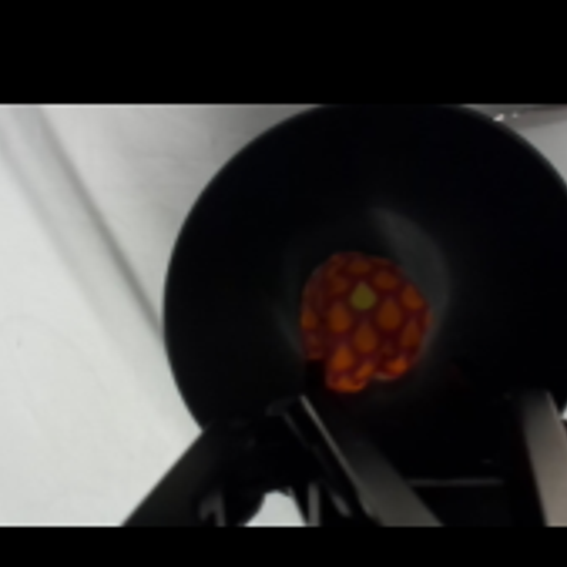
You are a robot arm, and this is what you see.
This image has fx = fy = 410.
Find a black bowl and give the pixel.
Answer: column 236, row 293
